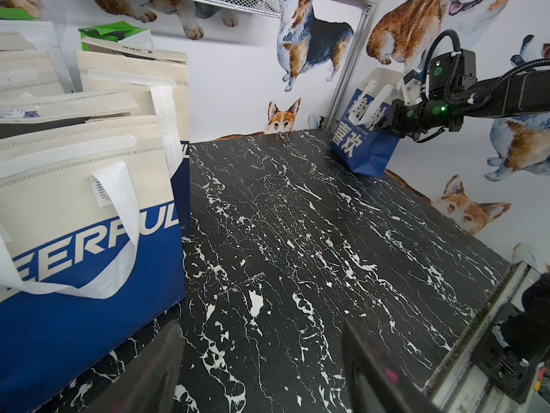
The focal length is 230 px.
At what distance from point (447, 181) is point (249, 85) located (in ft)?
2.178

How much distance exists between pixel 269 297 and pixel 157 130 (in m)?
0.293

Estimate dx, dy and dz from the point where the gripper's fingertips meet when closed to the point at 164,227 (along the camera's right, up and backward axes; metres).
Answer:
(-0.118, 0.027, -0.153)

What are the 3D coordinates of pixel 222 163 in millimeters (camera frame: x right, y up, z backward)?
(-143, 109, -619)

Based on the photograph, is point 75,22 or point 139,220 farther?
point 75,22

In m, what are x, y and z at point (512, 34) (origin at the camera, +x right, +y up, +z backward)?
(0.557, 0.378, -0.561)

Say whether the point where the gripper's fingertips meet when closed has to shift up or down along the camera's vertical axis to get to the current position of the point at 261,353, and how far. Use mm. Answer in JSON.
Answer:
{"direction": "down", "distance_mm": 146}

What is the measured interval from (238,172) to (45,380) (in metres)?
0.478

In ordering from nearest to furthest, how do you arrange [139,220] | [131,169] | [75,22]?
1. [131,169]
2. [139,220]
3. [75,22]

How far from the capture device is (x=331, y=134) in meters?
0.937

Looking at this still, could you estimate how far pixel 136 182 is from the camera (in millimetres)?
211

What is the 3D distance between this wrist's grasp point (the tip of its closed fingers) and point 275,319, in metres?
0.295

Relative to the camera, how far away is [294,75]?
0.764 meters

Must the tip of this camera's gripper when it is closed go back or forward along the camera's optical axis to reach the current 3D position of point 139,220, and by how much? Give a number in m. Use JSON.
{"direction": "forward", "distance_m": 0.130}

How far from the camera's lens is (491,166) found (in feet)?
2.107

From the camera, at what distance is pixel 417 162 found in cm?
77.9

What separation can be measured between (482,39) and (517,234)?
47.9cm

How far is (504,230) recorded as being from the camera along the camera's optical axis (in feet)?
2.141

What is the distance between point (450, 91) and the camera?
452mm

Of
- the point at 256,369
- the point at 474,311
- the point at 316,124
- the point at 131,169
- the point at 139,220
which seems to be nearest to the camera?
the point at 131,169

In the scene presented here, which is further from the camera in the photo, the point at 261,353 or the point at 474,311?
the point at 474,311

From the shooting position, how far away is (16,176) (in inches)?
6.09

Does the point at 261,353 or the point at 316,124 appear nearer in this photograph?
the point at 261,353

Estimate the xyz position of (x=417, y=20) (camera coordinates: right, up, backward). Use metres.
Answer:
(0.422, 0.516, -0.692)

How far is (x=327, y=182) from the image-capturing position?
2.232 ft

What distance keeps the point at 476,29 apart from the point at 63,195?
908 millimetres

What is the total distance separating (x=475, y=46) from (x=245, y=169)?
2.193 ft
